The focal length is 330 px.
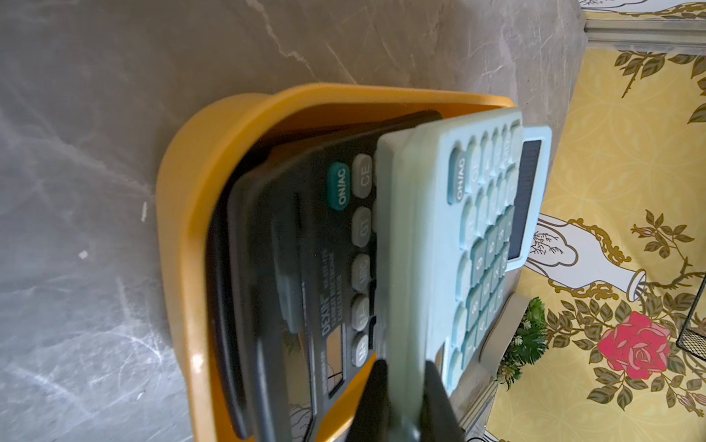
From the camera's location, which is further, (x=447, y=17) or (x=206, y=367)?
(x=447, y=17)

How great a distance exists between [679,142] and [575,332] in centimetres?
41.3

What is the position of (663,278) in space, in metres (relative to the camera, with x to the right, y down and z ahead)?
(0.592, 0.104, 0.556)

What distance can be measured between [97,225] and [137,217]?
1.2 cm

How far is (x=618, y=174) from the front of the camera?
583mm

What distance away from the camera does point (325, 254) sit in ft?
0.419

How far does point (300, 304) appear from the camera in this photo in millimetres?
122

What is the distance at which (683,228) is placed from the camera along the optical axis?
20.60 inches

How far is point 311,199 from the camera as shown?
0.112 metres

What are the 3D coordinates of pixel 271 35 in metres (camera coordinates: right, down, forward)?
(-0.037, -0.082, 0.155)

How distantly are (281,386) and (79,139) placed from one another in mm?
104

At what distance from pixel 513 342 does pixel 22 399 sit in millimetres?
636

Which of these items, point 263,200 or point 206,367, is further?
point 206,367

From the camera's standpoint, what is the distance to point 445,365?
0.099m

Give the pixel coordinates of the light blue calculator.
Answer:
[433,239]

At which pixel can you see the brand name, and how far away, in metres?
(326, 315), 0.140 metres

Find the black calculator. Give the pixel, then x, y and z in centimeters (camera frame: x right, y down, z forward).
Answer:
[301,264], at (-1.6, 1.3, 11.7)

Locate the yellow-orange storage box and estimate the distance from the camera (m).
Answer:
(191, 212), 0.092 m

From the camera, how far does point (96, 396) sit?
0.527 ft

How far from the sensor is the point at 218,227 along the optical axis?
9.9 centimetres

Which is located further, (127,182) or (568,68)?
(568,68)
